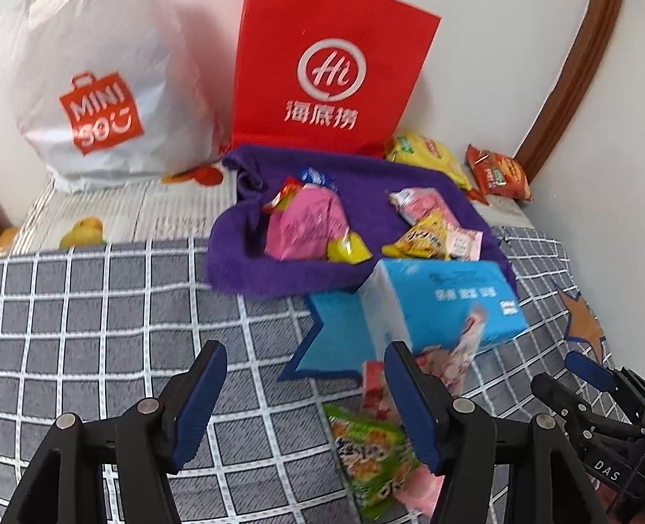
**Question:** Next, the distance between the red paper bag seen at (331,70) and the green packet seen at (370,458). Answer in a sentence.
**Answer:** The real-world distance between the red paper bag seen at (331,70) and the green packet seen at (370,458) is approximately 0.39 m.

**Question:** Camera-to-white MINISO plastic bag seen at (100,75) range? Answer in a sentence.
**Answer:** The white MINISO plastic bag seen at (100,75) appears at a camera distance of 0.19 m.

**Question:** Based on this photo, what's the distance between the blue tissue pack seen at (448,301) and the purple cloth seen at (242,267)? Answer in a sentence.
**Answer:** Measured point to point, the blue tissue pack seen at (448,301) and the purple cloth seen at (242,267) are 0.17 m apart.

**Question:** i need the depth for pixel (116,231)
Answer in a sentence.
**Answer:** The z-distance from the camera to pixel (116,231) is 0.27 m.

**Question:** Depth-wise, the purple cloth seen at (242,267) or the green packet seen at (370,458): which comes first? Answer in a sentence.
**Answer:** Out of the purple cloth seen at (242,267) and the green packet seen at (370,458), closest to the camera is the green packet.

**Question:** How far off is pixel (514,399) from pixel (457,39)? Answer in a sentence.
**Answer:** distance from pixel (457,39) to pixel (514,399) is roughly 0.55 m

